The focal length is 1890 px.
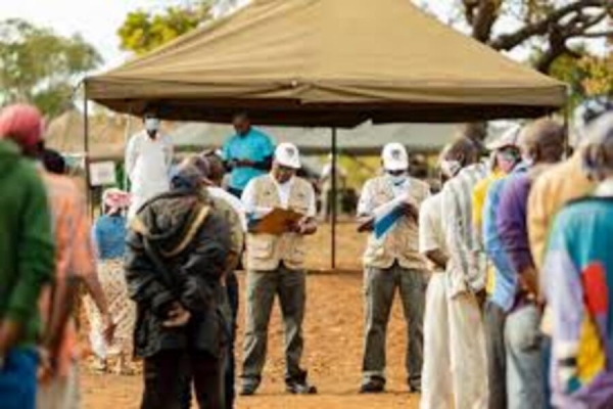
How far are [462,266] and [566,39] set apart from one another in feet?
63.4

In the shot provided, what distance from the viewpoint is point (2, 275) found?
720 centimetres

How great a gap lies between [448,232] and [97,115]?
39.6 m

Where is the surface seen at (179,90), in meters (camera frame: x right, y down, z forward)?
(-1.01, -0.90, 14.95)

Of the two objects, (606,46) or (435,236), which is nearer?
(435,236)

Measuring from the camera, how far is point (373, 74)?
1507cm

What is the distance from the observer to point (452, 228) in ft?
37.7

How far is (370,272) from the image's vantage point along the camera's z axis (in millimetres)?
15250

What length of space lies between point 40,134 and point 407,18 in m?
8.23

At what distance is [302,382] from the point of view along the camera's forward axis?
50.0 feet

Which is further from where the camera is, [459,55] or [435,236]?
[459,55]

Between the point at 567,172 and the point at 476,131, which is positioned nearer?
the point at 567,172

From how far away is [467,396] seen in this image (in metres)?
11.8

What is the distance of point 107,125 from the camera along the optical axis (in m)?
58.4

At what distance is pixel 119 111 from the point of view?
53.9ft

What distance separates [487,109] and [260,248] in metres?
3.08

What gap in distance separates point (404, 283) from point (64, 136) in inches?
1670

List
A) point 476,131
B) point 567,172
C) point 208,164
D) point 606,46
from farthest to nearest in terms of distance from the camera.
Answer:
point 606,46 > point 476,131 > point 208,164 > point 567,172

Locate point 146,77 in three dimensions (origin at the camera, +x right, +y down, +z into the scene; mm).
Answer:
(-1260, -1003, 14914)

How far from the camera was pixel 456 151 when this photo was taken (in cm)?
1208

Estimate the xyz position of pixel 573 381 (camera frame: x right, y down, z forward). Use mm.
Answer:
(1019, 676, 7215)

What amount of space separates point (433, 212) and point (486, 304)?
5.26 ft

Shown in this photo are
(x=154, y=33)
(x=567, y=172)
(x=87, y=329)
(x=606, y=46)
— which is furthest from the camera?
(x=154, y=33)
